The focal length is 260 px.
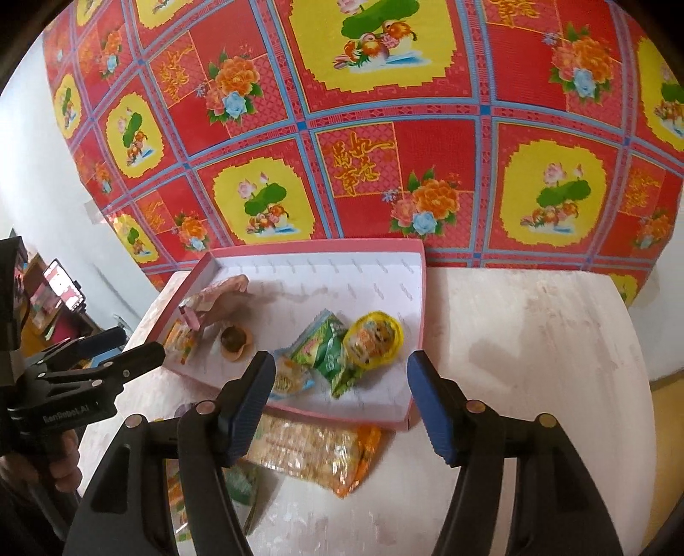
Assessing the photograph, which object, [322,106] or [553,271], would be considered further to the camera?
[553,271]

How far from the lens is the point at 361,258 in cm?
27.7

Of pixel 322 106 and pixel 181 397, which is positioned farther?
pixel 181 397

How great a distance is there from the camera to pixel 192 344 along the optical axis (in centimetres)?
23.5

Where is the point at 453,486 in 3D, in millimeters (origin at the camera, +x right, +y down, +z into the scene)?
(71, 128, 121)

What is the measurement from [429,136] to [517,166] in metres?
0.08

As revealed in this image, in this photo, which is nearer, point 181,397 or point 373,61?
point 373,61

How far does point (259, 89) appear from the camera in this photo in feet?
0.55

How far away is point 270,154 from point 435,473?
0.29 m

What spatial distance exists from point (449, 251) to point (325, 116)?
17.4 centimetres

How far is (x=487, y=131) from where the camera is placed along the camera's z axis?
153mm

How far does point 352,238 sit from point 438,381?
200 mm

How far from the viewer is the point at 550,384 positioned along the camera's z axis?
144mm

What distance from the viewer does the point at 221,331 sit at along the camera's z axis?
258mm

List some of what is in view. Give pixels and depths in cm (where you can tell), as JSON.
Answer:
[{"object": "round yellow-lidded cup", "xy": [374, 338], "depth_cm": 17.3}, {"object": "long orange cracker pack", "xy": [316, 453], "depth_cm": 14.2}, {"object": "pale marble tabletop", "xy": [535, 342], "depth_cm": 17.1}, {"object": "shallow pink-rimmed cardboard tray", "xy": [421, 308]}, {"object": "green foil packet", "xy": [327, 353], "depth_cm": 18.4}]

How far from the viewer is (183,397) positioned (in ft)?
0.69

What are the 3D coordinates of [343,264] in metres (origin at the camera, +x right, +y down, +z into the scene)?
(0.001, -0.024, 0.287)

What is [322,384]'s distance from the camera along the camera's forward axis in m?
0.20
